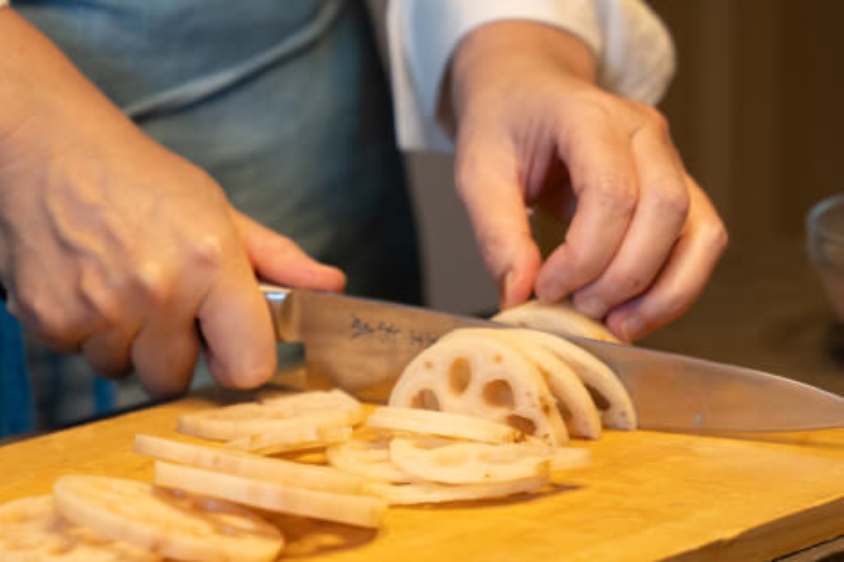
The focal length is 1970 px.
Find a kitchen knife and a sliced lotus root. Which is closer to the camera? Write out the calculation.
Kitchen knife: pixel (647, 373), depth ≈ 67.3 cm
Sliced lotus root: pixel (273, 496), depth ≈ 56.8 cm
Depths: 56.8 < 67.3
Closer to the camera: sliced lotus root
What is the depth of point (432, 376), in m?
0.66
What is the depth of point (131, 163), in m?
0.71
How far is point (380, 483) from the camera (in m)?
0.62
